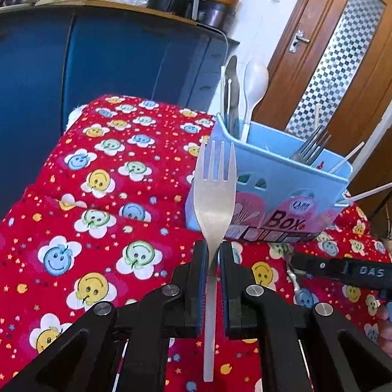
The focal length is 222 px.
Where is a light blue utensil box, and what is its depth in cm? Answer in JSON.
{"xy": [274, 191], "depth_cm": 19.9}
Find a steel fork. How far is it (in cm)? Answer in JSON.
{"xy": [215, 191], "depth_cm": 14.9}
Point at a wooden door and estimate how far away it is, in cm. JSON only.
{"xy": [345, 51], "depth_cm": 106.8}
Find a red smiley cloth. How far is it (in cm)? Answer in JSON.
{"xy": [94, 216], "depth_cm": 19.3}
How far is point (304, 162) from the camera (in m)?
0.194
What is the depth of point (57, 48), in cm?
36.8
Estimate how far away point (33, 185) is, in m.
0.190
